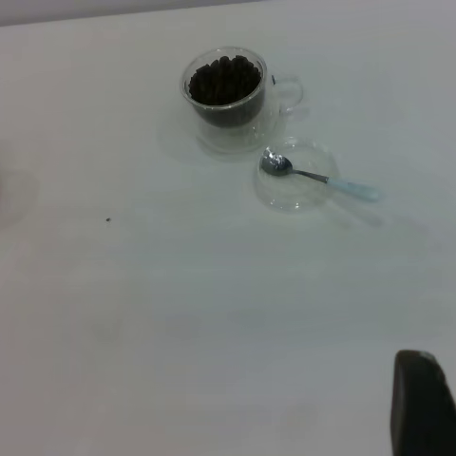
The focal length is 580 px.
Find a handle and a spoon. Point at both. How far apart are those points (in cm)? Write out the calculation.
Handle: at (364, 192), depth ≈ 56.4 cm
Spoon: at (275, 163), depth ≈ 59.2 cm
Difference in the image plane ≈ 9.3 cm
Depth difference = 59.2 - 56.4 = 2.8 cm
Distance = sqrt(difference in the image plane^2 + depth difference^2) = sqrt(9.3^2 + 2.8^2) = 9.7 cm
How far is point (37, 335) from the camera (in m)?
0.53
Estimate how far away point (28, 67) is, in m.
0.72
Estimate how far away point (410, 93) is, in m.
0.62
